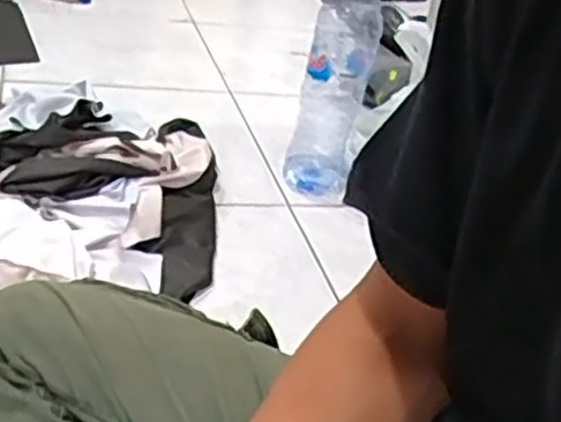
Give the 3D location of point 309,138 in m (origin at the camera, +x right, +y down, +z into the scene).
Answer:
(0.042, -0.105, 1.115)

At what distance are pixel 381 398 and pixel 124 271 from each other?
0.457 metres

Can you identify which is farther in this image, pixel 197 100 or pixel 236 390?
pixel 197 100

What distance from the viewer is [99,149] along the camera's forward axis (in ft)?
3.224

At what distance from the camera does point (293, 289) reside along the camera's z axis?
90.9 centimetres

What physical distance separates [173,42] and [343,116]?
0.601 m

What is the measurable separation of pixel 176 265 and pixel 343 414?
0.473 meters

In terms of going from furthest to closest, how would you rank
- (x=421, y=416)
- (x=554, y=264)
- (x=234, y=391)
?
(x=234, y=391) → (x=421, y=416) → (x=554, y=264)

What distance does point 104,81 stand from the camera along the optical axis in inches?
50.10

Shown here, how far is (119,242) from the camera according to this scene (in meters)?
0.864

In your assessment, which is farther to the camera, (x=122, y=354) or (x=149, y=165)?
(x=149, y=165)

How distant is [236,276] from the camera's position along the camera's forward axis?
0.892 metres

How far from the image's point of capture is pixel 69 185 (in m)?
0.925

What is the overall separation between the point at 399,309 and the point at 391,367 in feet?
0.105

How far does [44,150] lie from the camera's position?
978mm

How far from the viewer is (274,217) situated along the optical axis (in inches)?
40.10

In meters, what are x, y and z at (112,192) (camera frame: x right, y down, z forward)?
(-0.203, -0.022, 0.929)

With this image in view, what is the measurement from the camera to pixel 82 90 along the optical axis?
46.35 inches

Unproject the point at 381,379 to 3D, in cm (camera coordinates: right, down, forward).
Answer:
(5.5, 9.2, 43.0)

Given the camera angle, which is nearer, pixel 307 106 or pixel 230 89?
pixel 307 106

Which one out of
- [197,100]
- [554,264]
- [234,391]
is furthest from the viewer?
[197,100]

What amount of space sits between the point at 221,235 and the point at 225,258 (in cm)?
4.3

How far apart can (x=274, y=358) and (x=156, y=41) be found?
43.80 inches
